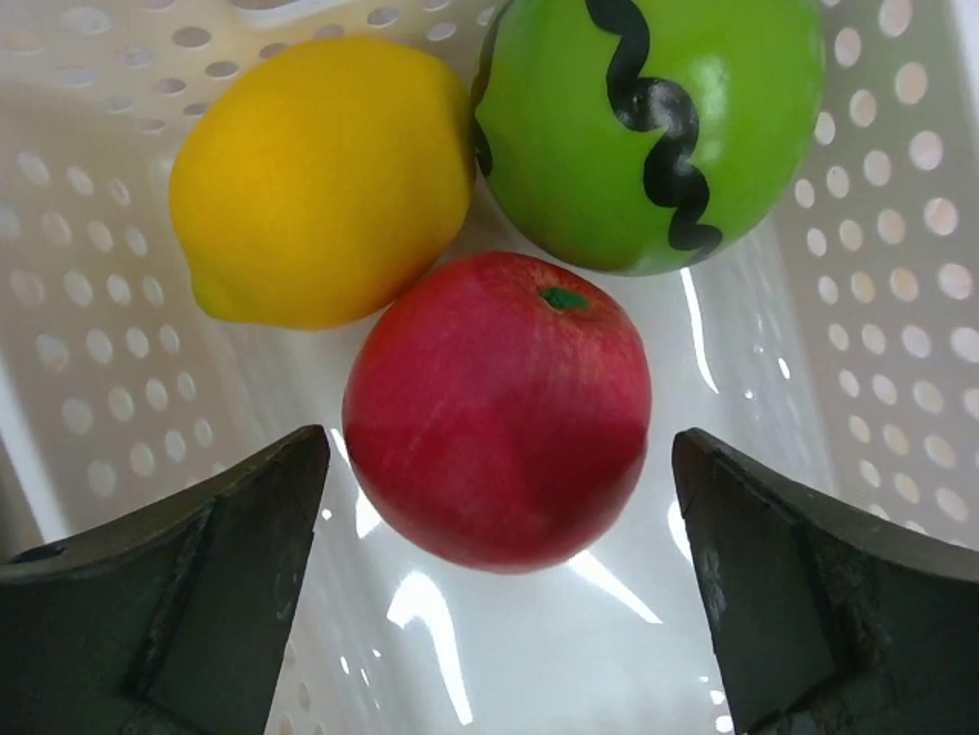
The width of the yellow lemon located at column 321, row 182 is 2.9in.
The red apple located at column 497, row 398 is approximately 2.8in in width.
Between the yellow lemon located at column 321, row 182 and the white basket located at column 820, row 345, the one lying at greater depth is the white basket.
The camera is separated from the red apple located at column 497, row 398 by 4.8in.
